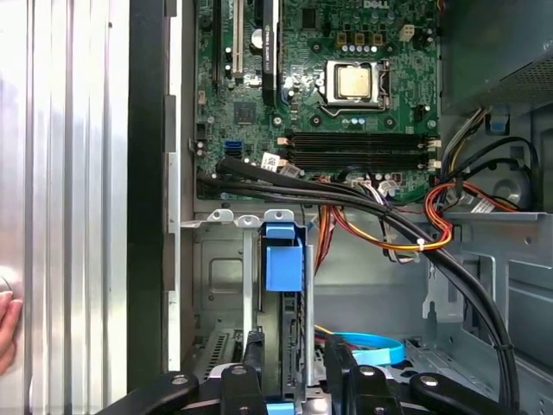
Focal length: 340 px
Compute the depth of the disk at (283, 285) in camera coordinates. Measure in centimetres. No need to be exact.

It's roughly 20 cm from the lens.

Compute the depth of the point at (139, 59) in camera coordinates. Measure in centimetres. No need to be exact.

It's roughly 18 cm from the lens.

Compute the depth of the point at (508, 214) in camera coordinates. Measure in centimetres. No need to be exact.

It's roughly 24 cm from the lens.

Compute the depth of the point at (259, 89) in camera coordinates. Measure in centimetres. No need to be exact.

It's roughly 34 cm from the lens.

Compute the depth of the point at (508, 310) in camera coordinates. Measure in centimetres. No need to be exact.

It's roughly 25 cm from the lens.

